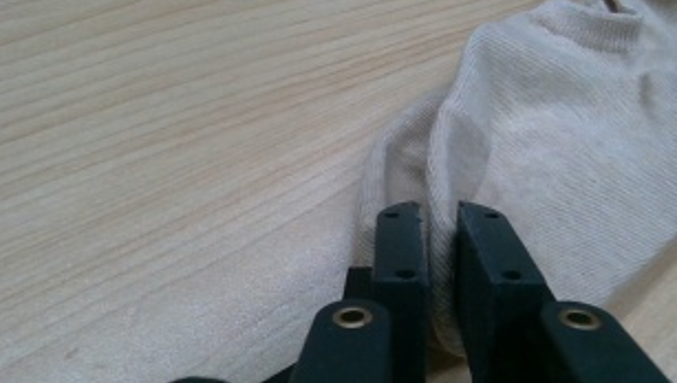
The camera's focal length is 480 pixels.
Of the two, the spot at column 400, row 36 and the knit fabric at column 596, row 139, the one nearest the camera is the knit fabric at column 596, row 139.
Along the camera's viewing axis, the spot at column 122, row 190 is 14 cm out.
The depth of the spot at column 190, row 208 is 14 cm.
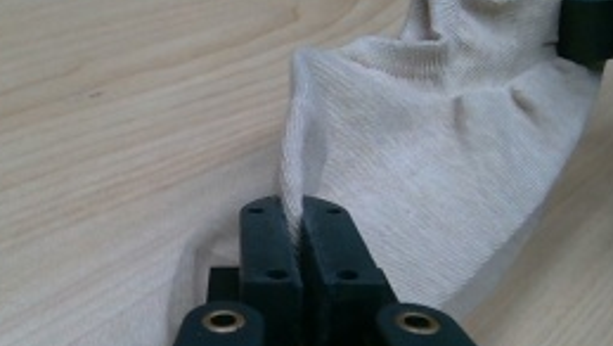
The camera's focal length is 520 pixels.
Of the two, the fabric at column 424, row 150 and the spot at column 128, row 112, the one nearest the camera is the fabric at column 424, row 150.
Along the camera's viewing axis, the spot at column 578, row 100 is 19 cm out.
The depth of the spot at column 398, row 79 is 17 cm.
